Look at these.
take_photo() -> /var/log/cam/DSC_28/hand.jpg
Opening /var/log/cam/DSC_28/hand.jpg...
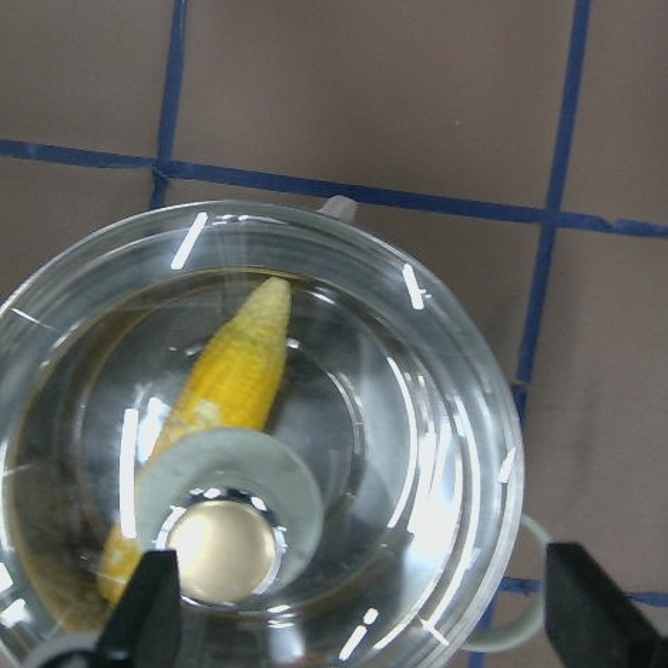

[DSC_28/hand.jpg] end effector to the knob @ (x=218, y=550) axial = 54 mm
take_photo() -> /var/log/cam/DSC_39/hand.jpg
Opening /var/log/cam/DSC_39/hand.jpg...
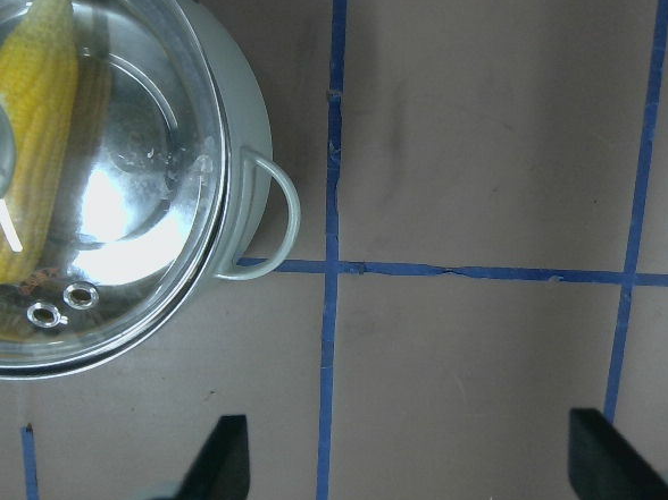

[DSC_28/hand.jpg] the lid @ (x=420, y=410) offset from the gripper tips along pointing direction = 175 mm
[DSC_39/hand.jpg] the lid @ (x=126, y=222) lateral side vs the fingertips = left
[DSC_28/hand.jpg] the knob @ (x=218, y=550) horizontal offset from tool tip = 42 mm left
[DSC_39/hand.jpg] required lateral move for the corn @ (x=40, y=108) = left
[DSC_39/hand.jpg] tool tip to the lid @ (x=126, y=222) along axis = 197 mm
